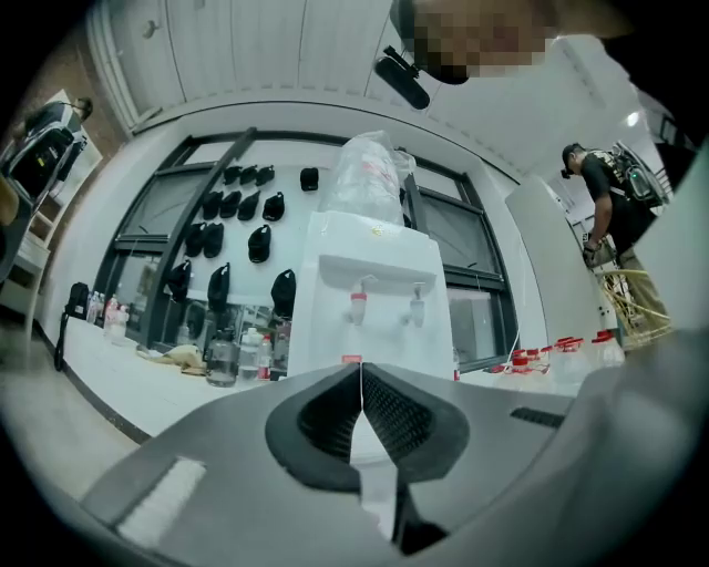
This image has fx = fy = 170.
Input: Can you tell how far the point at (x=466, y=207) is from the camera? No need to be exact. Spell it out.
Output: one hundred forty-two centimetres
Input: Can you tell how far the point at (x=306, y=161) is from the camera? No need to be exact. Spell it out.
Output: one hundred thirty centimetres
Input: Can you tell how far the point at (x=392, y=234) is from the camera? No need to be exact. Spell it out.
Output: thirty-three centimetres
Input: Can you tell how far the point at (x=422, y=244) is from the camera? No need to be exact. Spell it out.
Output: thirty-five centimetres
